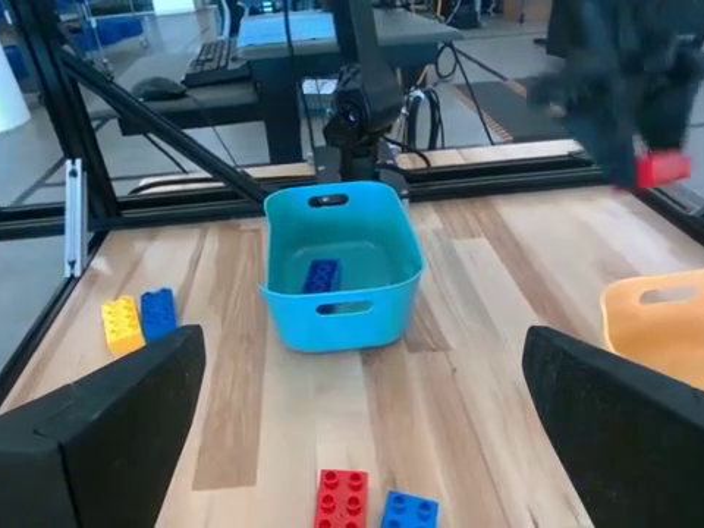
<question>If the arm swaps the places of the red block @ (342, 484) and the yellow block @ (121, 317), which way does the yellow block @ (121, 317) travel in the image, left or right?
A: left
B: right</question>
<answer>B</answer>
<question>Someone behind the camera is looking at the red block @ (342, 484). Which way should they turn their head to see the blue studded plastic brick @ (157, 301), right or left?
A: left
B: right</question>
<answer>A</answer>
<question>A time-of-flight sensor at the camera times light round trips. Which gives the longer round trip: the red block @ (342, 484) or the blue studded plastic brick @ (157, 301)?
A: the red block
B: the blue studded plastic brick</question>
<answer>B</answer>
